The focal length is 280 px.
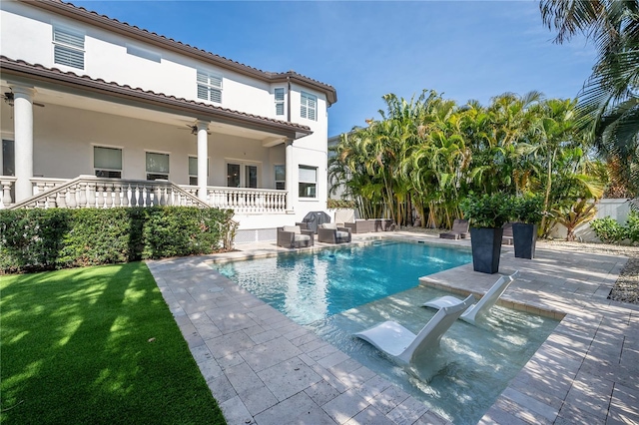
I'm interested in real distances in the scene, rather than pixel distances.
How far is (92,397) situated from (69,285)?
4833mm

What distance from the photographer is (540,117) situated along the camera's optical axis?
13.8 metres

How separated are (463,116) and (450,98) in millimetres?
3780

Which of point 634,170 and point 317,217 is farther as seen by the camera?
point 317,217

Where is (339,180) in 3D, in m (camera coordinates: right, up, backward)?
(1.64, 2.60, -22.61)

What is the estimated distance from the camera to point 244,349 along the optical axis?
3.69m

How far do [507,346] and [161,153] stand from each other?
14.9 metres

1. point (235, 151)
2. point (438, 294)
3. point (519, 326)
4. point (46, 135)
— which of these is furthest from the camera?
point (235, 151)

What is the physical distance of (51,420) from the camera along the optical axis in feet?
7.79

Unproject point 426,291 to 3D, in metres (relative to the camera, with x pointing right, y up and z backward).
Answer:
(2.53, -1.87, -6.64)

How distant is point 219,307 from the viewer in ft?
17.0

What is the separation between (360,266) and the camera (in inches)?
381

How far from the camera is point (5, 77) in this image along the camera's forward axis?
26.7 feet

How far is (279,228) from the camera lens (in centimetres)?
1294

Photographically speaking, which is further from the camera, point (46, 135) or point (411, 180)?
point (411, 180)

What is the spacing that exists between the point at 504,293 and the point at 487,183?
1171 centimetres

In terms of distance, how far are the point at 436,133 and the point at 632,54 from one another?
10.7 metres

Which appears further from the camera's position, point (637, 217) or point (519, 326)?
point (637, 217)

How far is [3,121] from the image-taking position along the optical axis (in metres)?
10.6

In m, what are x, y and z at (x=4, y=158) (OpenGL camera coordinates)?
(-11.87, 2.05, -10.61)

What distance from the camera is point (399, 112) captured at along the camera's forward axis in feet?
64.4

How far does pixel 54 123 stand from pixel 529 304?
16.5 meters

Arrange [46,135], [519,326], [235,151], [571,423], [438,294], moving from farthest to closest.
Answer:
[235,151] → [46,135] → [438,294] → [519,326] → [571,423]
